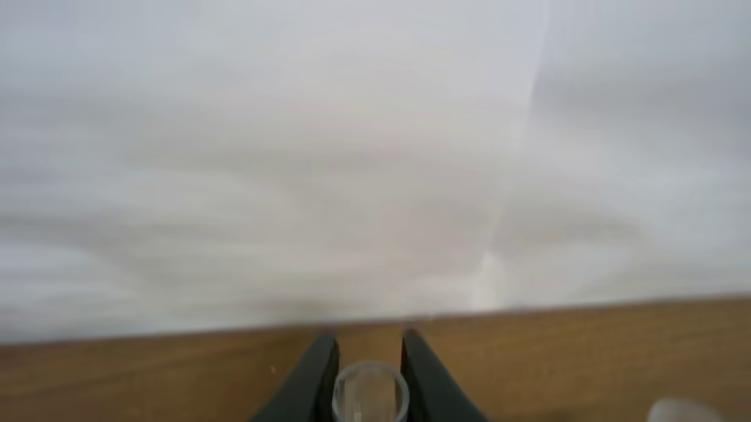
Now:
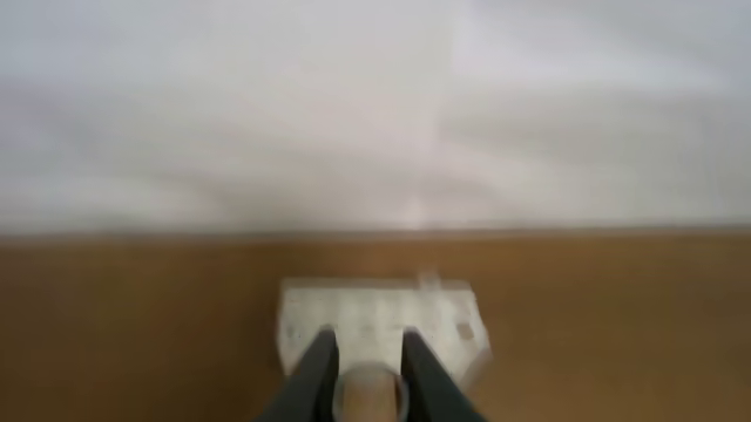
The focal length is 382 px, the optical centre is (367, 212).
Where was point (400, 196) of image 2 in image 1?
[456, 247]
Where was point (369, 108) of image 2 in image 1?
[395, 62]
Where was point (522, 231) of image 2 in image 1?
[661, 300]
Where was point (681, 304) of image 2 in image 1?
out of view
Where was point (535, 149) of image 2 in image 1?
[691, 137]
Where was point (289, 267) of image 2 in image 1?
[261, 397]
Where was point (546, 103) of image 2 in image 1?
[721, 33]
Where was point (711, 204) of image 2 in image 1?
out of view
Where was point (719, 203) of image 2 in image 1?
out of view
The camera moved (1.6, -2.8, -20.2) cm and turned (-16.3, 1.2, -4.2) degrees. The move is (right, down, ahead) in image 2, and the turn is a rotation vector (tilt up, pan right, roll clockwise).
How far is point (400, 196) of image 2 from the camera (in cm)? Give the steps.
Same point in image 1: (456, 247)
Lens distortion: small
Corrected for the turn = (456, 247) rotated by (16.3, -1.2, 4.2) degrees = (450, 144)
Shift in y = 144 - 196 = -52 px
Pixels from centre = 144 - 212 = -68 px
Depth = (focal length * move down - pixels from centre * move ahead) / shift = (382 * (-2.8) - (-68) * (-20.2)) / (-52) = (-1069.6 - 1373.6) / (-52) = -2443.2 / (-52) = 47.0 cm
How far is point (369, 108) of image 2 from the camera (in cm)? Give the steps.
Same point in image 1: (395, 62)
Lens distortion: small
Corrected for the turn = (395, 62) rotated by (16.3, -1.2, 4.2) degrees = (408, -80)
Shift in y = -80 - 108 = -188 px
Pixels from centre = -80 - 212 = -292 px
Depth = (focal length * move down - pixels from centre * move ahead) / shift = (382 * (-2.8) - (-292) * (-20.2)) / (-188) = (-1069.6 - 5898.4) / (-188) = -6968 / (-188) = 37.1 cm
